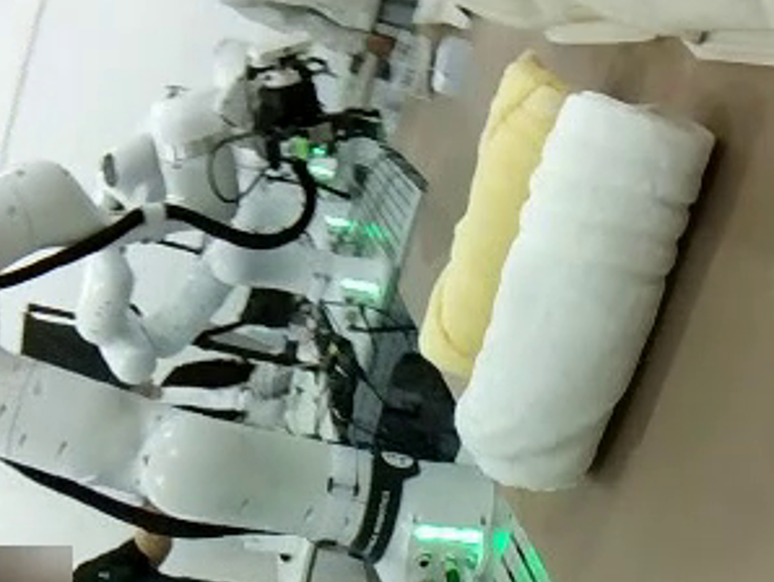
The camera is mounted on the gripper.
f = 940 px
Planning a pinch grasp on the white towel located at (614, 183): how wide is it?
Answer:
7.9 cm
How far do you reckon the yellow towel located at (528, 102) is from the white towel located at (614, 183)?
Answer:
17.0 cm
How far does the white towel located at (614, 183) lie from the point of view of this shot?
Answer:
45.2 cm
